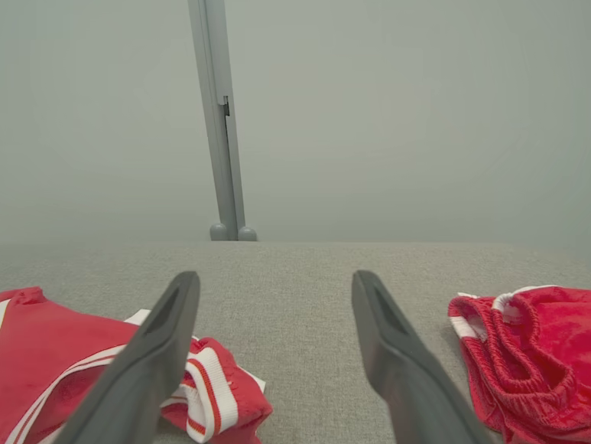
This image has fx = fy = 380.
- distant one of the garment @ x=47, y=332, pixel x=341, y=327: Pixel x=341, y=327
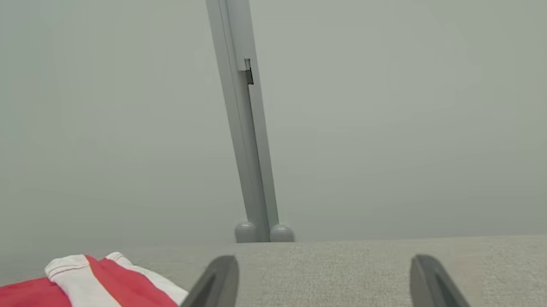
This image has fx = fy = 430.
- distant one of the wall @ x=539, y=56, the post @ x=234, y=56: The post
